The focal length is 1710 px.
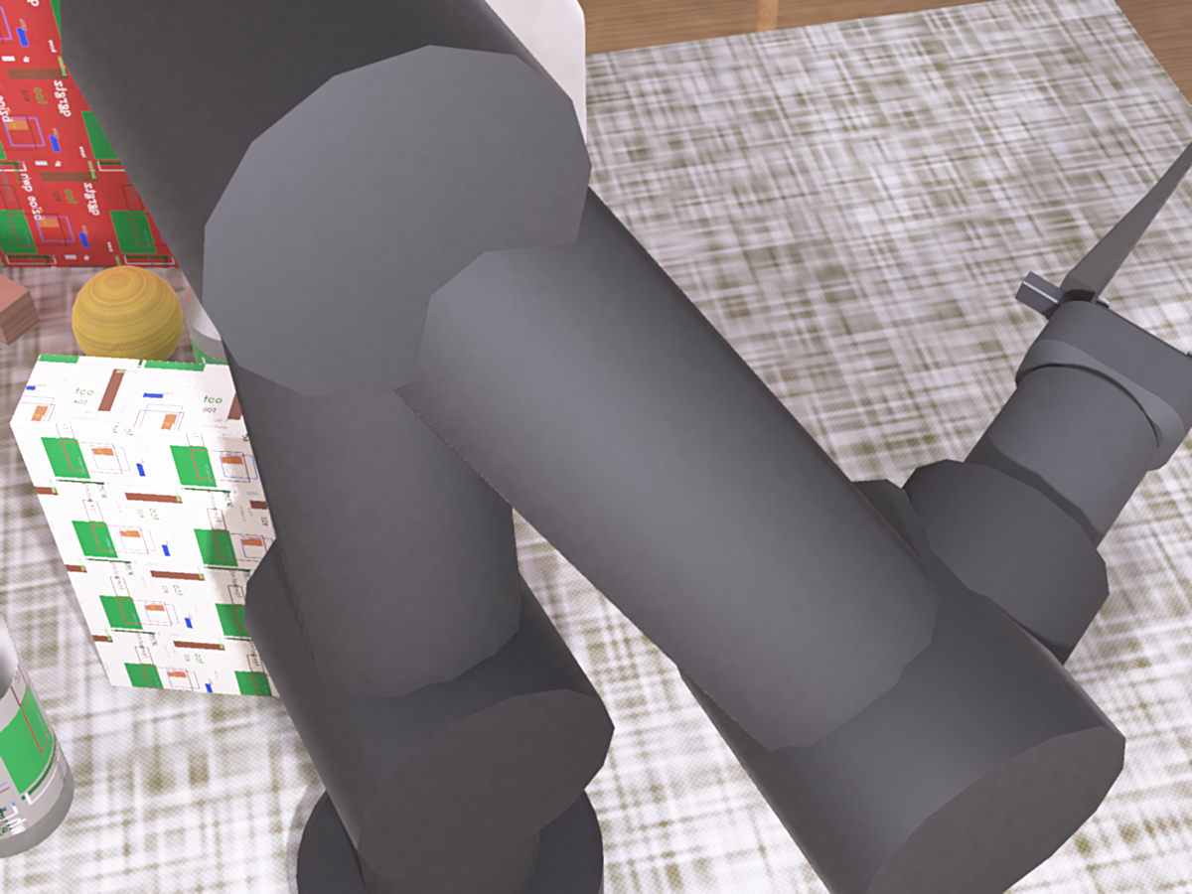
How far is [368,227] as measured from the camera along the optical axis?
1.220 ft

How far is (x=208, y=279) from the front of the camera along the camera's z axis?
360mm

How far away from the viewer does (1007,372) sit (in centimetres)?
91.0

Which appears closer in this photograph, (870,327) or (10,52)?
(10,52)

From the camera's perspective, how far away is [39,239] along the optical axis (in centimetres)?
95.3

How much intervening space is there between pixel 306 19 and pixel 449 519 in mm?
169

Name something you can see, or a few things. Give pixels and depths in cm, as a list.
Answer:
- ball (127, 316): 87.2 cm

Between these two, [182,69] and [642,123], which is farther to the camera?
[642,123]

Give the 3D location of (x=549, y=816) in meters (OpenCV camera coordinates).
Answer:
(-0.016, 0.129, 0.595)

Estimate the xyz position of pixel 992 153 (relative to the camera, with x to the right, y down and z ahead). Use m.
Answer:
(0.240, -0.177, 1.033)

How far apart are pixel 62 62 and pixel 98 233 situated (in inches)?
4.51

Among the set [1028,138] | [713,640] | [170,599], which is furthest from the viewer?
[1028,138]

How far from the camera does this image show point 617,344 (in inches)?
16.34

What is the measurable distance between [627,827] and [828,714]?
0.280 meters

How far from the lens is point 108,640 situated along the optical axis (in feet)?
2.468

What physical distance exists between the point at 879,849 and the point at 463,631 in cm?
14.3

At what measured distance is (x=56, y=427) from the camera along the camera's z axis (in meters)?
0.647

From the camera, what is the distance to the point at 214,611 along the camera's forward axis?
72.8cm
